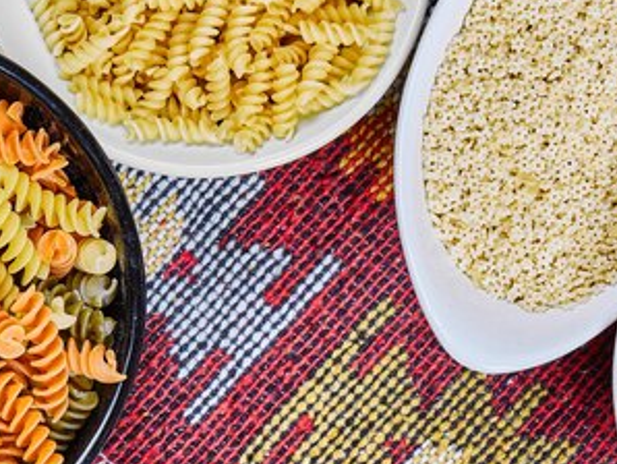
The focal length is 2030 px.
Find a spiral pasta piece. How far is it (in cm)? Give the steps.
Location: (44, 353)
Edge pixels: (30, 291), (59, 417)
Apparent size = √((59 − 30)² + (417 − 291)²) = 129 px
Physical size ≈ 3.7 cm
Depth = focal length × physical size ÷ apparent size = 2030 × 3.7 ÷ 129 = 58.2 cm
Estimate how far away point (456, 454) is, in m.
0.661
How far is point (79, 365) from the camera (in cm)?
59.0
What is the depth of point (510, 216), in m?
0.645
